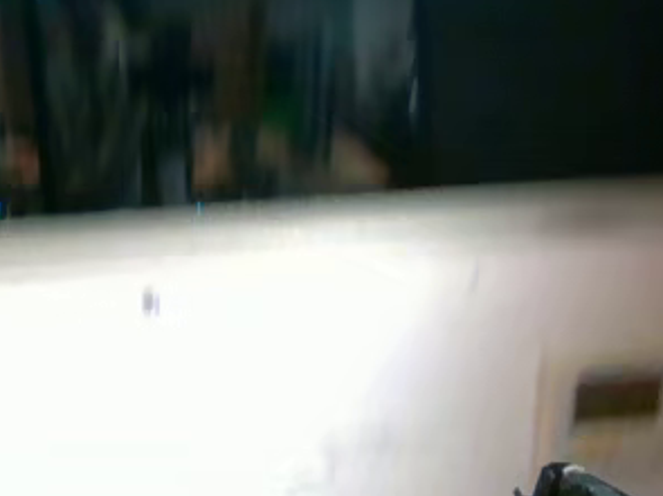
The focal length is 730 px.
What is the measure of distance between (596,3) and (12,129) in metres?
0.514

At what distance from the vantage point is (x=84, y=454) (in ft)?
2.069

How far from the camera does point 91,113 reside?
23.97 inches

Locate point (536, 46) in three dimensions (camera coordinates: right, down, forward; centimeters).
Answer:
(17.1, -17.5, 66.9)

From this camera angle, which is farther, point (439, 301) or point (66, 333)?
point (439, 301)

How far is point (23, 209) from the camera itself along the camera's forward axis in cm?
62.0

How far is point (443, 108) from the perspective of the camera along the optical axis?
2.194 ft

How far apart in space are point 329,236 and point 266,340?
0.104 m

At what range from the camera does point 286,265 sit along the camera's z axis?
0.618m

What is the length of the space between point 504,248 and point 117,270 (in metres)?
0.325

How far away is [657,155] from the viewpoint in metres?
0.718

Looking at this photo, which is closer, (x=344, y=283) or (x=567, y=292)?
(x=344, y=283)

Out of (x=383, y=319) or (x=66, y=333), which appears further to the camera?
(x=383, y=319)

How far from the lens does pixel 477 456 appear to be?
27.92 inches

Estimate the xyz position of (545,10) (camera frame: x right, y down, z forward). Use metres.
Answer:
(0.177, -0.204, 0.661)

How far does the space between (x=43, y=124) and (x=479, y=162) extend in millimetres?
390

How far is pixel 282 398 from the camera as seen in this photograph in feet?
2.144

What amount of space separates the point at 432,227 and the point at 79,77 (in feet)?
1.082

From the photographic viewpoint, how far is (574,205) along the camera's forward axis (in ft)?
2.290

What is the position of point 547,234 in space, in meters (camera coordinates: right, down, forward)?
(0.176, -0.012, 0.659)

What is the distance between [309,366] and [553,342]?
214 millimetres
